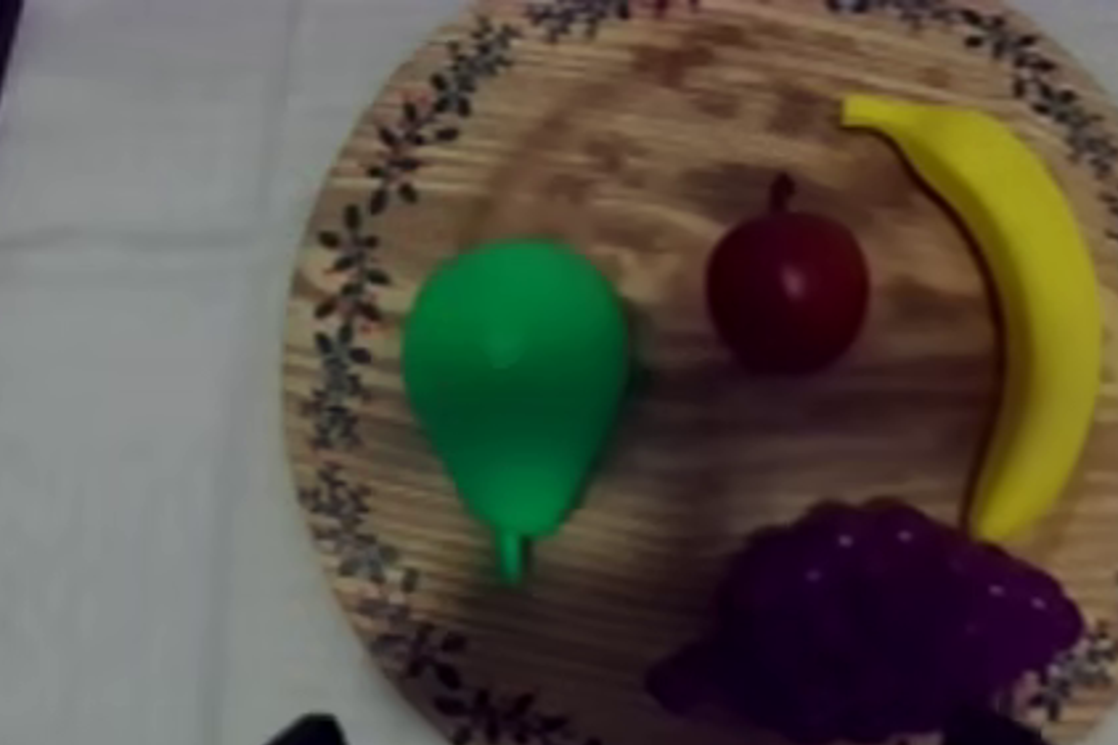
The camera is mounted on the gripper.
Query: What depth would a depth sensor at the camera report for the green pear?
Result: Around 25.6cm
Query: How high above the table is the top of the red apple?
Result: Around 4.3cm
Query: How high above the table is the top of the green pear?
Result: Around 5.2cm
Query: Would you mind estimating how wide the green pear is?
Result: Around 5.7cm
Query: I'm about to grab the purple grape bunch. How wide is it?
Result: Around 6.4cm
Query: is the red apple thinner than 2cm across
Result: No
